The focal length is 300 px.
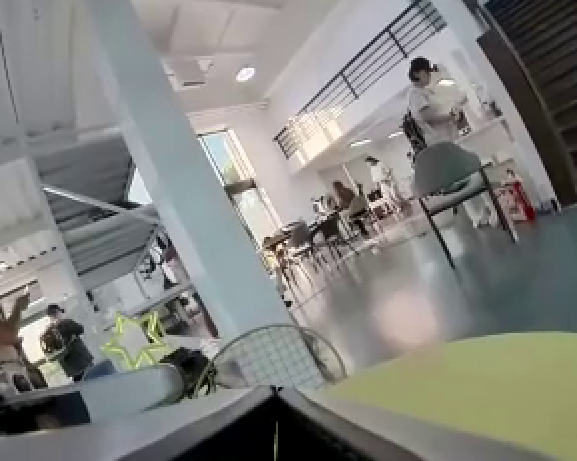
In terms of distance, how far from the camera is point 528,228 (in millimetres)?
1739

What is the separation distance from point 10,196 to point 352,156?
20.959 ft

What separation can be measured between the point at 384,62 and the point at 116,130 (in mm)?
5964

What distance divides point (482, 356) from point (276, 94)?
831.6 cm

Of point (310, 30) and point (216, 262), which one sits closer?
point (216, 262)

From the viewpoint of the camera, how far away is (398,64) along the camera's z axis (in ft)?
17.909

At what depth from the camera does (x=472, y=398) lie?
30.6cm

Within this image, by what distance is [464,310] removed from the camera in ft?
4.432

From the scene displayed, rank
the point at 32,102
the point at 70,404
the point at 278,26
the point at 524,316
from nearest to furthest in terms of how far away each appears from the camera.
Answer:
the point at 70,404 < the point at 524,316 < the point at 32,102 < the point at 278,26

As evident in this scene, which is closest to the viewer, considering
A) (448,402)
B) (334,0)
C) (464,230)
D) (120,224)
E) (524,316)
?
(448,402)

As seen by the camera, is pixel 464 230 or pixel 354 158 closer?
pixel 464 230

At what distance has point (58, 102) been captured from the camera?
79.65 inches

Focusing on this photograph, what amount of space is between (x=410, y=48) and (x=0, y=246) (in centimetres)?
756.0

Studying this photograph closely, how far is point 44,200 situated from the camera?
1.040m

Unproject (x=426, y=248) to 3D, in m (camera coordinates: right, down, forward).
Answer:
(1.301, 0.165, 2.717)

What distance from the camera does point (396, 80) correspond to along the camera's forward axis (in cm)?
559.9

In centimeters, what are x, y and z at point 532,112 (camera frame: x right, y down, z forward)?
(162.0, -79.4, 164.0)

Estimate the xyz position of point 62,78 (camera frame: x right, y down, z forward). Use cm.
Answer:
(-170.2, -116.8, 184.3)

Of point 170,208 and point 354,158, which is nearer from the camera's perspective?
point 170,208

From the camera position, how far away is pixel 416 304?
173.5 cm

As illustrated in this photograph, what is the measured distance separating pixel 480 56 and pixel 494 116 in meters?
0.466

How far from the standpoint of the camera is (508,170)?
76.44 inches

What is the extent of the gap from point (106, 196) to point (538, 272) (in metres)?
2.615
